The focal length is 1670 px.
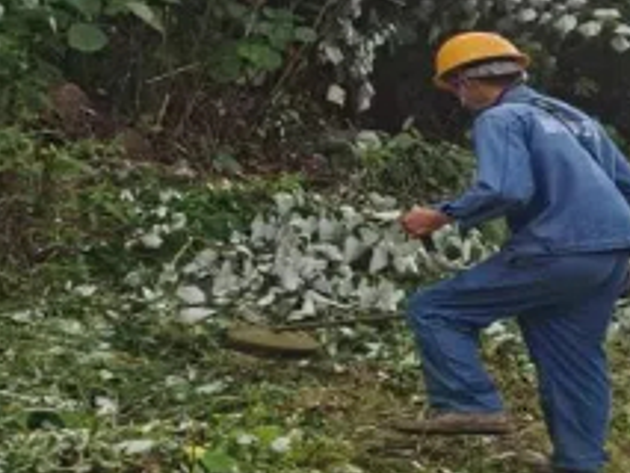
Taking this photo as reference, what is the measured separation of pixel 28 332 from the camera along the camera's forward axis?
6651 mm

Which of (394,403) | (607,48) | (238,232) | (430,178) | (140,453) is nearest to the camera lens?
(140,453)

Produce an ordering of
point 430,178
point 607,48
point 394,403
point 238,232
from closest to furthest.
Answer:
point 394,403, point 238,232, point 430,178, point 607,48

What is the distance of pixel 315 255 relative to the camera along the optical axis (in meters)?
7.73

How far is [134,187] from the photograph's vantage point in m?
8.26

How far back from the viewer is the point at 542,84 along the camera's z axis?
1240 cm

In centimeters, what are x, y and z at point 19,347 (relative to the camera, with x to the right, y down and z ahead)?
(-113, 42, 643)

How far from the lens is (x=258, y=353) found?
6.87 metres

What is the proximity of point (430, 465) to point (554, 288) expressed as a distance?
740 mm

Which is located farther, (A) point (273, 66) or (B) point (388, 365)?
(A) point (273, 66)

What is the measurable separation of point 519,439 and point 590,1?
622 cm

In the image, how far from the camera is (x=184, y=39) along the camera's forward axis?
930 cm

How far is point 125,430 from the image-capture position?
5.41 meters

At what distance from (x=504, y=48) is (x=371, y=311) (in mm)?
1745

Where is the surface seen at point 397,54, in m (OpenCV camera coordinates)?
(0.57, -1.24, 11.34)

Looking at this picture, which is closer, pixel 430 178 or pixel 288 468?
pixel 288 468

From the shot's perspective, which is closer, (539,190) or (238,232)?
(539,190)

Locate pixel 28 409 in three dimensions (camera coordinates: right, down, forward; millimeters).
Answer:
(-962, 580, 5629)

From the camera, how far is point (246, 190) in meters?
8.44

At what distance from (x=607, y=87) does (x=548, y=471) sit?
26.3 ft

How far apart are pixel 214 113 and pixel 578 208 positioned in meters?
4.28

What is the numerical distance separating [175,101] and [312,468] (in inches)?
173

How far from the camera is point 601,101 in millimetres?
13579
